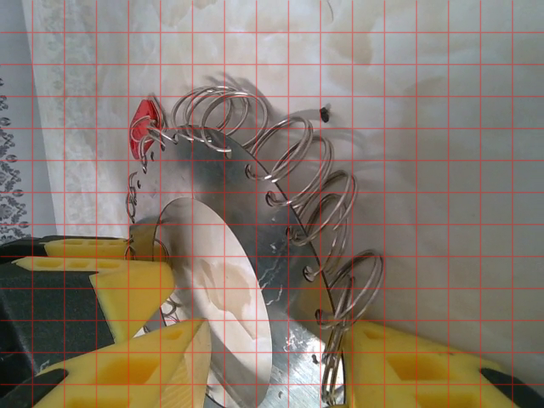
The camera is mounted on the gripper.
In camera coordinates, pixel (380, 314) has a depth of 87 mm.
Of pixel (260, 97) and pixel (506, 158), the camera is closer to pixel (506, 158).
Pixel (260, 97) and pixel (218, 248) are 69 mm apart.
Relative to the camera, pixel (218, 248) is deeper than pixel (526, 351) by 84 mm.
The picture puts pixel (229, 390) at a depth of 159 mm.
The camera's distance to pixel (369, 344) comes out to 73 mm.
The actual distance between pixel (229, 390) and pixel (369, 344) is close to 112 mm.
